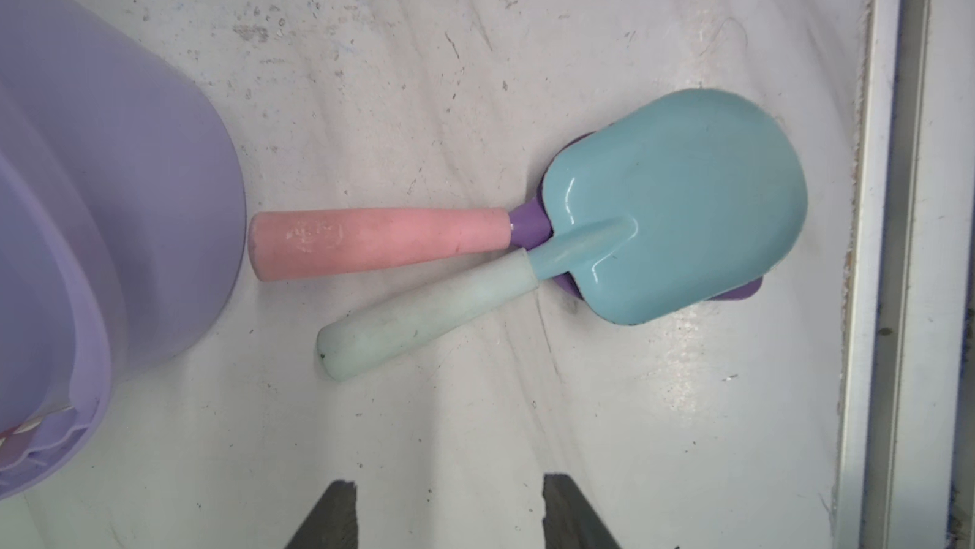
Input: quick check: the teal shovel at (672, 209) left or right of the tool tip
Output: right
Input: How far apart sideways are the gripper tips and the purple shovel at (381, 241), and in what direction (centimetres)? Round it. Leave out the unit. Count right as positive.
Output: -2
Input: If the hand keeps moving straight where it points, how far until the fingertips are level with the teal shovel at (672, 209) (centimetres)? Round it. Leave out the unit.
Output: 8
Input: How far in front of the tool tip does the purple shovel at (381, 241) sit along the tool axis, ignoring sideways offset (centimetres)? Round it. Leave out the unit.
Output: 8
